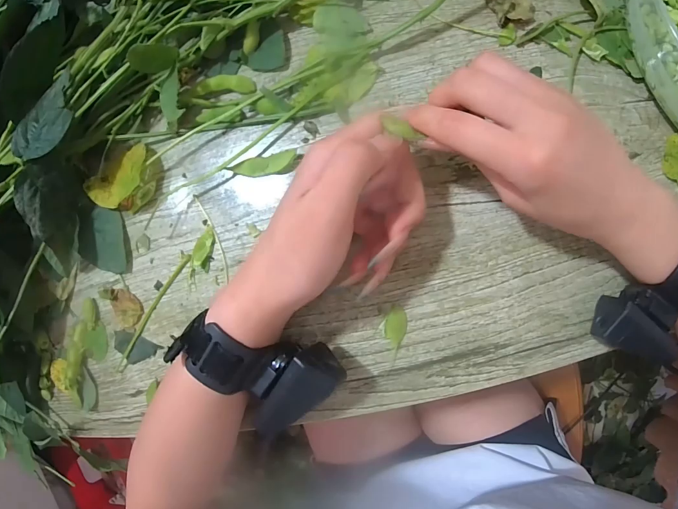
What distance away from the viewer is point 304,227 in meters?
0.184

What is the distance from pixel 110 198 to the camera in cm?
29.0

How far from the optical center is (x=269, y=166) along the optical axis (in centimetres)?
27.0

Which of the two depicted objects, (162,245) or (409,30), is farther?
(162,245)

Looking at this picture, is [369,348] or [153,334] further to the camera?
[153,334]

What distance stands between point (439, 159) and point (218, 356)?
0.183 metres

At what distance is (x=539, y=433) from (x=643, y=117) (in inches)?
15.56

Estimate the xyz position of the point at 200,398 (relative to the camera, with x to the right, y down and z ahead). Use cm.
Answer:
(-8.8, 8.7, 22.3)

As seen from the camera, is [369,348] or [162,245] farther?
[162,245]

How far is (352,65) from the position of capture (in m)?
0.259

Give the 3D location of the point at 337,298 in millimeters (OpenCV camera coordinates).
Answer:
(-1, 29, 263)

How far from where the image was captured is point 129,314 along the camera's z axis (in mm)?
292

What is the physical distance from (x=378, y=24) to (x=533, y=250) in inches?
7.90

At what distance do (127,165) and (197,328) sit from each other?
165 millimetres

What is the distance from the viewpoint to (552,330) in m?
0.235

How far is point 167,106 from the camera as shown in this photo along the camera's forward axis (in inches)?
10.48

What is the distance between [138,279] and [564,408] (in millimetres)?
602

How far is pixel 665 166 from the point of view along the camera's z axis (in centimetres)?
21.9

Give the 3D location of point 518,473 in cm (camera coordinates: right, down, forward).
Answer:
(18.8, 23.9, 34.9)

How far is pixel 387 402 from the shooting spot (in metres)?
0.255

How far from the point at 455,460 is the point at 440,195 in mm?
299
